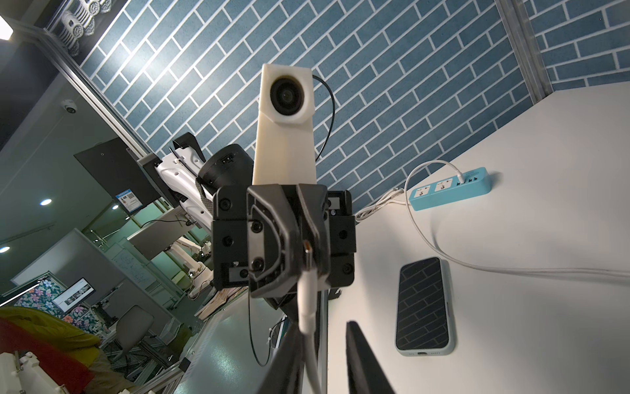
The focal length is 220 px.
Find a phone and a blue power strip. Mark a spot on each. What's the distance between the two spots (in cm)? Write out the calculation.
Phone: at (425, 334), depth ≈ 28.0 cm
Blue power strip: at (445, 192), depth ≈ 46.7 cm
Offset across the image ≈ 22.1 cm
Depth offset = 46.7 - 28.0 = 18.7 cm
Total distance = √(offset across the image² + depth offset²) = √(22.1² + 18.7²) = 28.9 cm
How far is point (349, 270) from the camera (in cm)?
15.3
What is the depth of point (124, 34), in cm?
57.3
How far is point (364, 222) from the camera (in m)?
0.668
